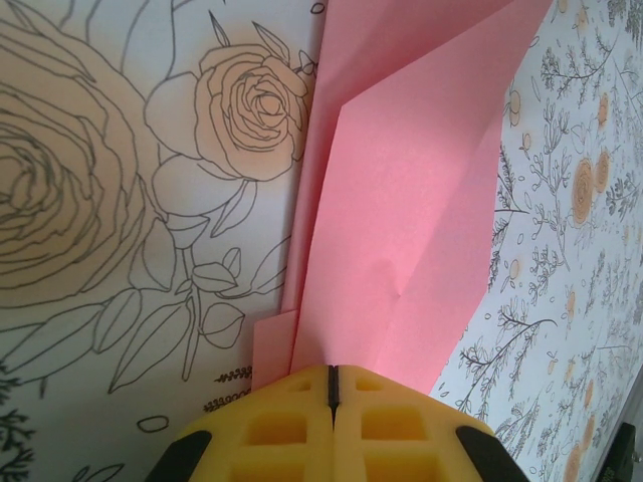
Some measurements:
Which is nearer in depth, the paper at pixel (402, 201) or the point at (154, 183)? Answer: The point at (154, 183)
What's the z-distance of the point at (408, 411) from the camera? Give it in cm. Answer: 6.9 cm
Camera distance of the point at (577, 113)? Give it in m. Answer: 0.206 m
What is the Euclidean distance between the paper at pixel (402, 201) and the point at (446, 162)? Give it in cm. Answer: 2.0 cm
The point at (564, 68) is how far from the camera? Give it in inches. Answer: 7.3 in
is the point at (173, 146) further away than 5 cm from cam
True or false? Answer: True
